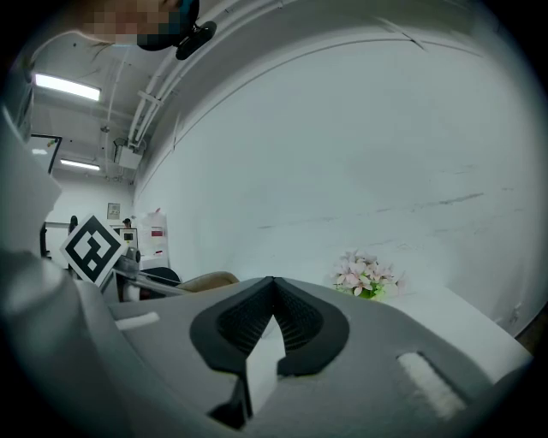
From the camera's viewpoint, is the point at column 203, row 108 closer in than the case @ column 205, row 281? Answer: no
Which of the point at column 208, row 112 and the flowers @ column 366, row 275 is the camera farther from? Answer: The point at column 208, row 112 is deeper.
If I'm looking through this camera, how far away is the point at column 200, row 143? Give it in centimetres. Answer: Roughly 88.0 centimetres from the viewpoint.
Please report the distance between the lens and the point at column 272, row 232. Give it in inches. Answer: Roughly 21.6 inches from the viewpoint.
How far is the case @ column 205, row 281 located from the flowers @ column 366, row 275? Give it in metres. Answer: I'd say 0.356 metres.
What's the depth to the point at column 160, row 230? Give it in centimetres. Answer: 109.8 centimetres from the camera.
